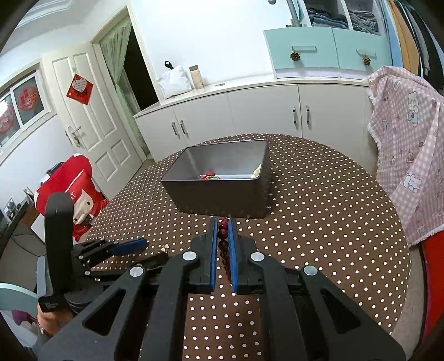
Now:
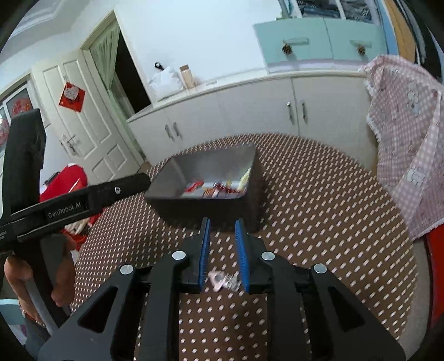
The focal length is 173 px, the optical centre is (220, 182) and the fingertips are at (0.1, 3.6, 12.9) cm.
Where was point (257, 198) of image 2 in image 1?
[266, 187]
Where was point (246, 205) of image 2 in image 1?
[258, 189]
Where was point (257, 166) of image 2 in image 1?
[268, 159]
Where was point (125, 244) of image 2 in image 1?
[135, 229]
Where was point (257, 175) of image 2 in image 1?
[267, 167]
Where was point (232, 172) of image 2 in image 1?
[244, 163]
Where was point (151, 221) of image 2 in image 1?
[162, 207]
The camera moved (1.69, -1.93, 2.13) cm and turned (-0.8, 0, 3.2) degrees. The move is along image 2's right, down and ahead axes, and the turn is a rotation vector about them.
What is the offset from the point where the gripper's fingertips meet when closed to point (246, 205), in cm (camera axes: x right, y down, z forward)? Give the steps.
Match in image 1: (258, 189)
Lens distortion: small
With the camera's turn undone = (258, 189) rotated by (0.8, 0, -3.2) degrees = (258, 184)
Parallax in y = 184 - 205 = -21 px
Pixels from centre = 184 - 182 = 2 px
Depth = (focal length * move down - pixels from centre * move ahead) / parallax = (173 * (-1.93) - 2 * 2.13) / (-21) = (-333.89 - 4.26) / (-21) = -338.15 / (-21) = 16.1 cm
Right of the camera = (x - centre x) * depth / focal length = (246 - 220) * 16.1 / 173 = 2.4 cm
Down from the camera = (y - centre y) * depth / focal length = (205 - 182) * 16.1 / 173 = 2.1 cm
From the fingertips = (right, down, depth) - fingertips = (2.4, 2.1, 16.1) - (0.1, 3.6, 12.9) = (2.3, -1.5, 3.2) cm
Between the fingers? no
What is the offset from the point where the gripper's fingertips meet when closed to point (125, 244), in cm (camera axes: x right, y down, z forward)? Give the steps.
Match in image 1: (135, 229)
Lens distortion: too large to triangulate
Depth by eye: about 24.3 cm
Right of the camera: about -15.9 cm
Down from the camera: about 10.4 cm
From the fingertips = (right, down, depth) - fingertips = (-15.9, 10.4, 24.3) - (0.1, 3.6, 12.9) = (-16.0, 6.8, 11.4) cm
Between the fingers? no
